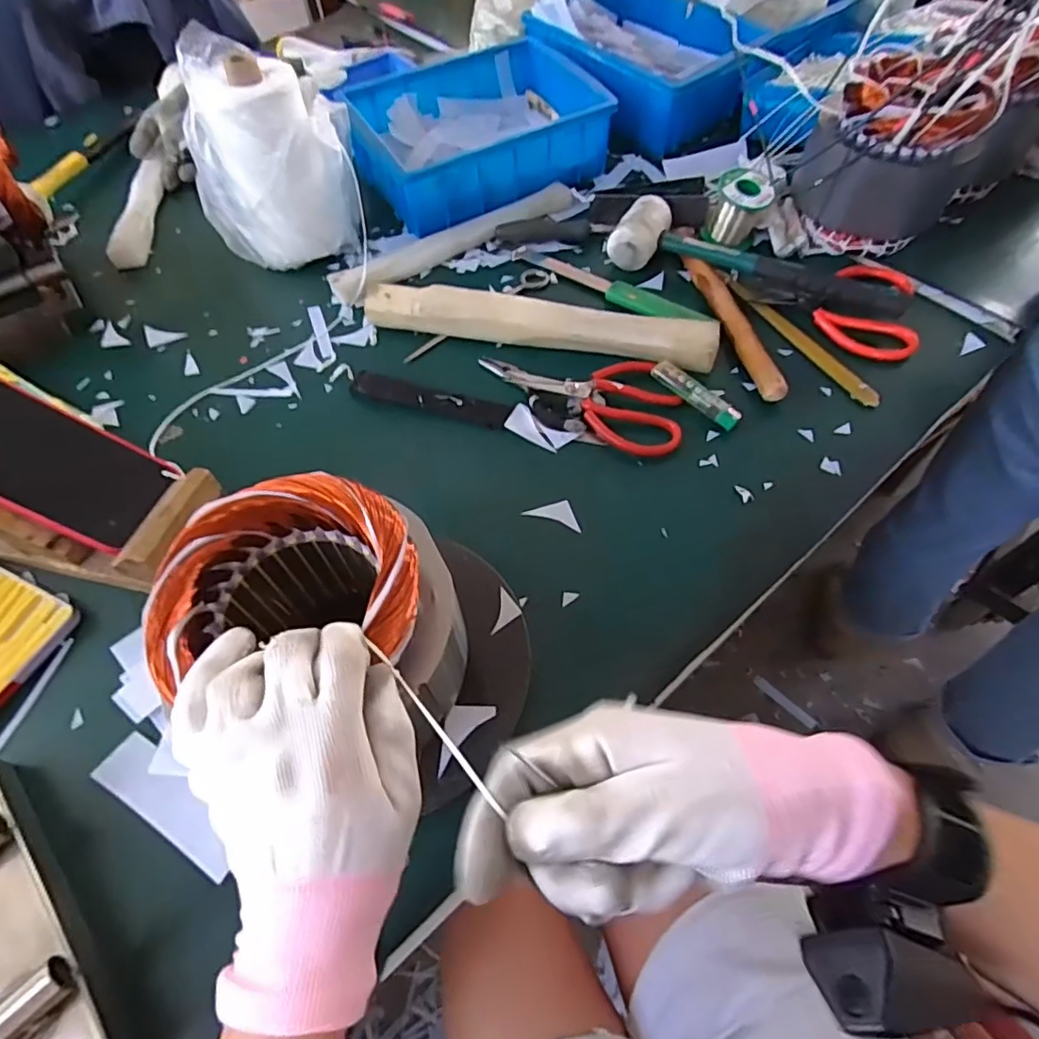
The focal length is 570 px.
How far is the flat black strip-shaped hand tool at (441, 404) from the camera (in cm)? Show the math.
Edge pixels: (351, 382), (508, 417)
Actual span parallel to the image plane ≈ 14.5 cm
Apparent span = sqrt((508 - 351)^2 + (417 - 382)^2) = 161 px
Distance = focal length * actual span / apparent span = 570 * 14.5 / 161 = 51.3 cm
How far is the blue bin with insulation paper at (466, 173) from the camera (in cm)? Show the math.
Edge pixels: (358, 173), (608, 90)
Actual span parallel to the image plane ≈ 31.3 cm
Apparent span = sqrt((608 - 358)^2 + (173 - 90)^2) = 263 px
Distance = focal length * actual span / apparent span = 570 * 31.3 / 263 = 67.8 cm
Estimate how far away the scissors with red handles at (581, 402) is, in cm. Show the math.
Edge pixels: (480, 364), (657, 367)
Actual span parallel to the image plane ≈ 16.0 cm
Apparent span = sqrt((657 - 480)^2 + (367 - 364)^2) = 177 px
Distance = focal length * actual span / apparent span = 570 * 16.0 / 177 = 51.5 cm
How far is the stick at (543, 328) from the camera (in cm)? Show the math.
Edge pixels: (364, 301), (718, 348)
Actual span parallel to the image plane ≈ 33.6 cm
Apparent span = sqrt((718 - 364)^2 + (348 - 301)^2) = 357 px
Distance = focal length * actual span / apparent span = 570 * 33.6 / 357 = 53.6 cm
